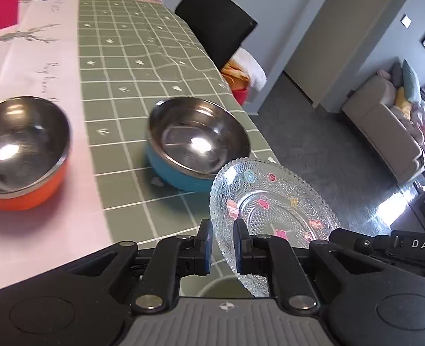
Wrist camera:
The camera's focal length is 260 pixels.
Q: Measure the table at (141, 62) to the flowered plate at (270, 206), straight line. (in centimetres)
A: 41.1 centimetres.
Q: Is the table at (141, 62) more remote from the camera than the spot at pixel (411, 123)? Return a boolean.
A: False
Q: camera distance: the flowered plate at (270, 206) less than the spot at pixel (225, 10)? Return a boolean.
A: True
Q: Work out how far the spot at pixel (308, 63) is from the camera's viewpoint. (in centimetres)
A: 231.7 centimetres.
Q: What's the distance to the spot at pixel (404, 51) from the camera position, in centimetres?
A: 189.7 centimetres.
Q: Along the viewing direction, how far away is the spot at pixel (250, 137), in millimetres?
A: 439 millimetres.
